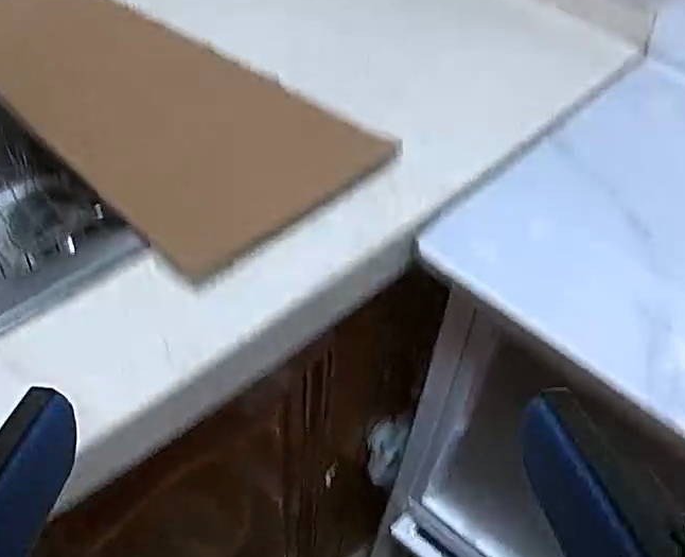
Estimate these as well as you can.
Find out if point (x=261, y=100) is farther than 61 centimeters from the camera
no

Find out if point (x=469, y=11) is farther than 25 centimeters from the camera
yes

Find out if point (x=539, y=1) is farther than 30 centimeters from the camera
yes

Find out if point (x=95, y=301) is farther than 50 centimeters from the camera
no

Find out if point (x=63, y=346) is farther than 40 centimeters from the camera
no

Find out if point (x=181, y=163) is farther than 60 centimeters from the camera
no

